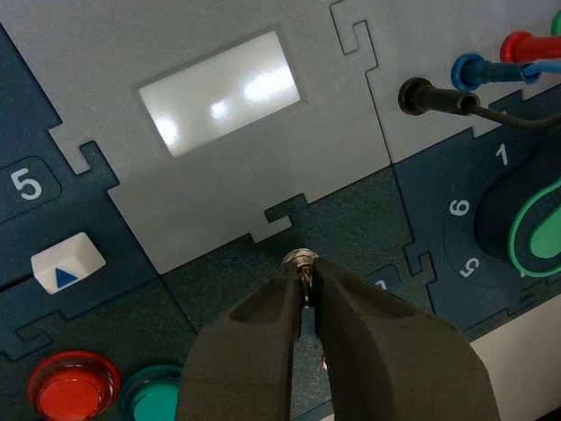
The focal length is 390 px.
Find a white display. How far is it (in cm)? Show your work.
Pixel: (219, 81)
Edges: (154, 124), (288, 65)
Size in pixels = √((288 - 154)² + (124 - 65)²) = 146 px
True size ≈ 4.9 cm
Depth = focal length × true size / size in pixels = 390 × 4.9 / 146 = 13.1 cm
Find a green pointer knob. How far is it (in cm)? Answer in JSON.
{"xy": [552, 220], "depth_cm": 15.6}
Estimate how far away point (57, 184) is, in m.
0.127
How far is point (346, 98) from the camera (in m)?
0.139
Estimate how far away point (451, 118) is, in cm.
15.1
